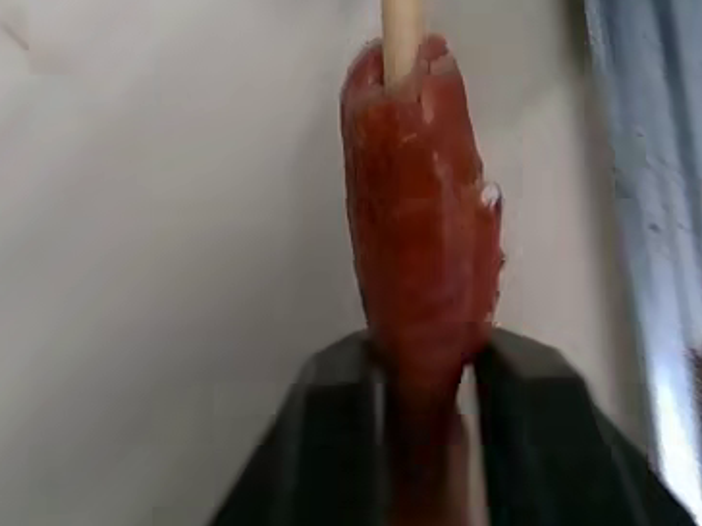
What depth would a depth sensor at the camera report for the point at (274,91)? Reply in plain English. -> Looking through the camera, the point at (274,91) is about 5.4 in away.
need distance the point at (388,133) to the point at (274,91)
Reply in plain English. -> In the real scene, the point at (388,133) and the point at (274,91) are separated by 2.5 in, point to point.
Find the distance between the point at (442,103) and the camera. Reply in plain English. -> Measured from the camera, the point at (442,103) is 3.2 in away.
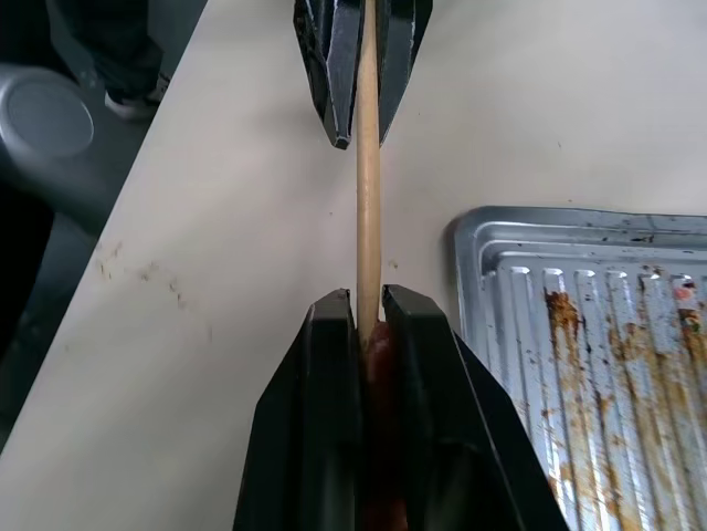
What depth would a depth sensor at the camera report for the point at (473,283)? Reply in plain English. -> Looking through the camera, the point at (473,283) is about 6.0 in away.
need distance the point at (34,80) to the point at (158,185)
Reply in plain English. -> In the real scene, the point at (34,80) and the point at (158,185) are separated by 8.6 in, point to point.
Find the distance between the point at (23,425) and the camera. Reply in plain English. -> Measured from the camera, the point at (23,425) is 5.1 in away.
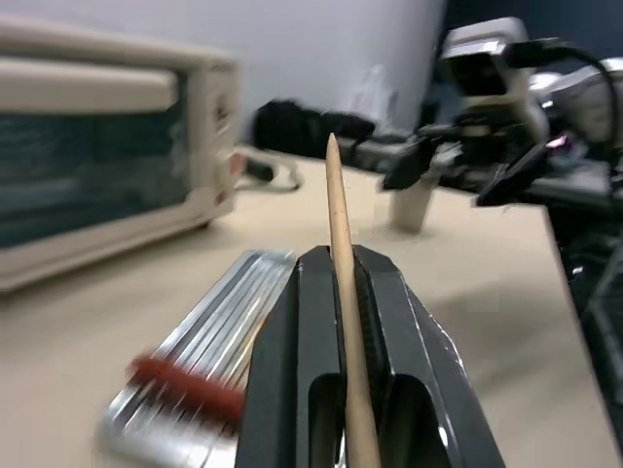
What depth would a depth sensor at the camera report for the point at (182,409)? Reply in plain English. -> Looking through the camera, the point at (182,409) is about 8.2 in away.
need distance the point at (50,81) to the point at (182,409)
Reply in plain English. -> In the real scene, the point at (50,81) and the point at (182,409) are separated by 7.8 in, point to point.
Find the distance between the point at (39,75) and the camera. Reply in plain English. -> Measured from the camera, the point at (39,75) is 8.4 in away.
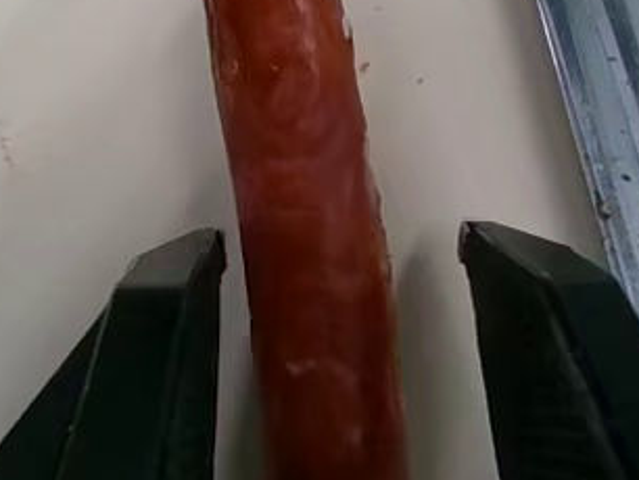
What depth would a depth sensor at the camera report for the point at (99,161)? Reply in plain English. -> Looking through the camera, the point at (99,161) is about 5.1 in away.
need distance the point at (99,161) to the point at (80,7)
Reply in plain English. -> In the real scene, the point at (99,161) and the point at (80,7) are separated by 1.1 in, point to point.
Find the distance between the point at (80,7) and the camera. Reply in plain English. -> Measured from the camera, the point at (80,7) is 5.4 in away.
